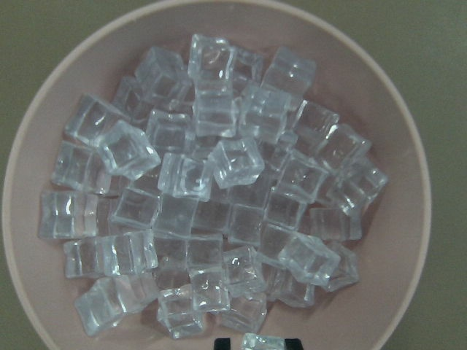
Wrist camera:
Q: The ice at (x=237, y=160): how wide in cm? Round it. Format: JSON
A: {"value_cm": 3}
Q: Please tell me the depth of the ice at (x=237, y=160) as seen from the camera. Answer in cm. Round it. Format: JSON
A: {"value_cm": 19}
